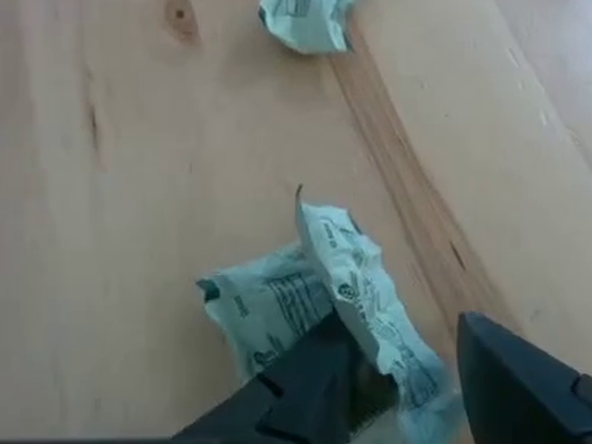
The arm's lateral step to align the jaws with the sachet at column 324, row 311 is 19 mm left.
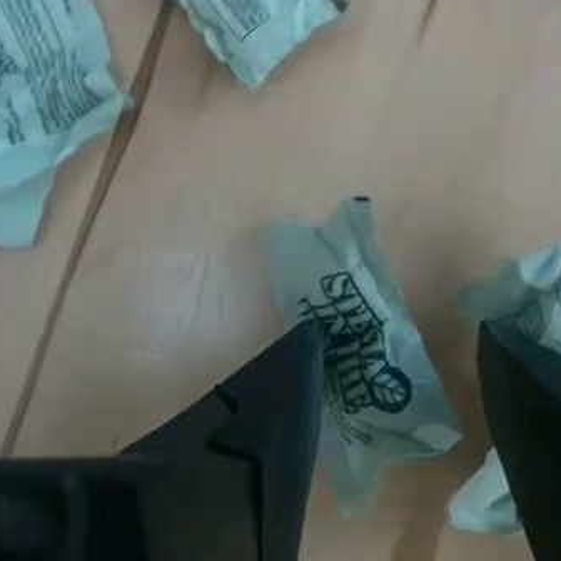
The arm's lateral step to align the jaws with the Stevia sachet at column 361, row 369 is 10 mm left.
